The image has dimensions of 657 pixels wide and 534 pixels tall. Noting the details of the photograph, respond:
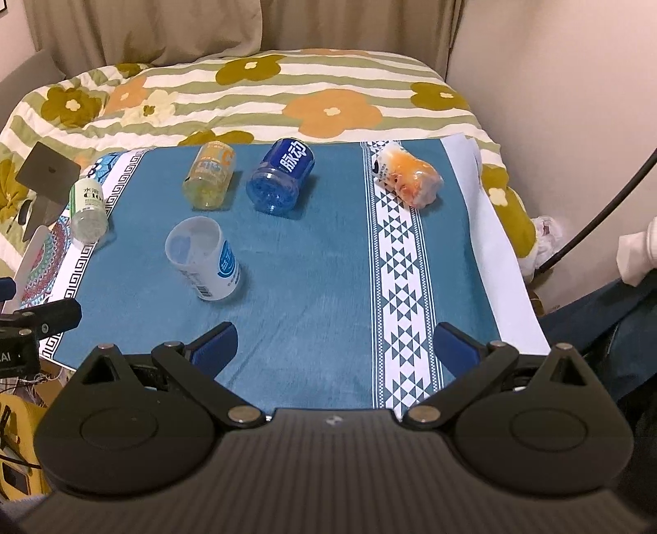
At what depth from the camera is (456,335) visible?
0.114 m

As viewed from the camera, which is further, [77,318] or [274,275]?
[274,275]

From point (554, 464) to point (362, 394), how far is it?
9.81 inches

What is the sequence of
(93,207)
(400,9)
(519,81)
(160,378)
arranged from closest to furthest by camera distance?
(160,378), (93,207), (519,81), (400,9)

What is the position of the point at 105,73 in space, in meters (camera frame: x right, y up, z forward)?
(-1.145, 0.930, 1.012)

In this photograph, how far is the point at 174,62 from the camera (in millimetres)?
1190

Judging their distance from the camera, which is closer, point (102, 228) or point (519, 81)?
point (102, 228)

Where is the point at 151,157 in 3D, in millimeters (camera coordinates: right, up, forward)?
(-316, 175, 450)

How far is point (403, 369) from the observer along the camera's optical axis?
0.279 m

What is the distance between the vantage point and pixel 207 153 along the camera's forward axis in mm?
361

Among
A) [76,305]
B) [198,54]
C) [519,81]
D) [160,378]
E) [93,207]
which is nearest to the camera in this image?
[160,378]

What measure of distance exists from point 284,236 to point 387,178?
5.93 inches

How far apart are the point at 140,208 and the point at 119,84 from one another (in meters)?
1.239

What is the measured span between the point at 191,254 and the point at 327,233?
0.159 metres

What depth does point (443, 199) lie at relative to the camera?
403mm

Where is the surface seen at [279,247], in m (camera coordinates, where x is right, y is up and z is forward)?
(-0.062, 0.012, 0.355)

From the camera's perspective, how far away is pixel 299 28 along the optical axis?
112.2 centimetres

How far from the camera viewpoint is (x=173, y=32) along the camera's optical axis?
3.375ft

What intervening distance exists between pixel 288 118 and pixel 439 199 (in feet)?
1.909

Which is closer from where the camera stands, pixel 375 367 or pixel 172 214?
pixel 375 367

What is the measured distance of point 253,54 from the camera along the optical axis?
3.516 ft

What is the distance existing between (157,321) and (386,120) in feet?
2.527

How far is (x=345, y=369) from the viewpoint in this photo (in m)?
0.280
